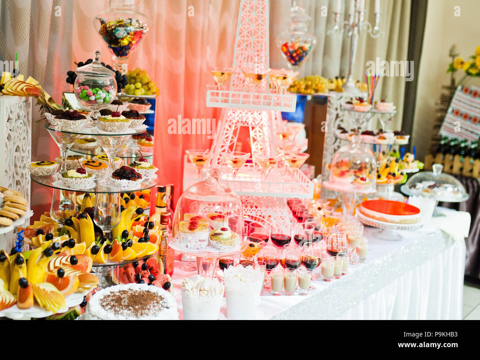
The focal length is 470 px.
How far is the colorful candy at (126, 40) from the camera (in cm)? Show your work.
Edge pixels: (99, 30), (147, 30)
Actual size ≈ 22.4 cm
Size in pixels = 147 - 99 = 48 px
Depth = focal length · actual size / size in pixels = 470 · 22.4 / 48 = 219.3 cm
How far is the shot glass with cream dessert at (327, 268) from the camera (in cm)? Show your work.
Edge pixels: (329, 256), (326, 281)
Actual size ≈ 11.5 cm
Size in pixels = √((329 - 326)² + (281 - 256)²) = 25 px
Depth = focal length · actual size / size in pixels = 470 · 11.5 / 25 = 216.2 cm
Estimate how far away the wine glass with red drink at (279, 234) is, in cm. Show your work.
Edge pixels: (280, 221), (280, 248)
Actual size ≈ 12.7 cm
Size in pixels = 248 - 221 = 27 px
Depth = focal length · actual size / size in pixels = 470 · 12.7 / 27 = 221.1 cm
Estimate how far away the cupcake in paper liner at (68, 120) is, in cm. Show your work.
Edge pixels: (45, 117), (86, 118)
Actual size ≈ 14.9 cm
Size in pixels = √((86 - 45)² + (118 - 117)²) = 41 px
Depth = focal length · actual size / size in pixels = 470 · 14.9 / 41 = 170.8 cm
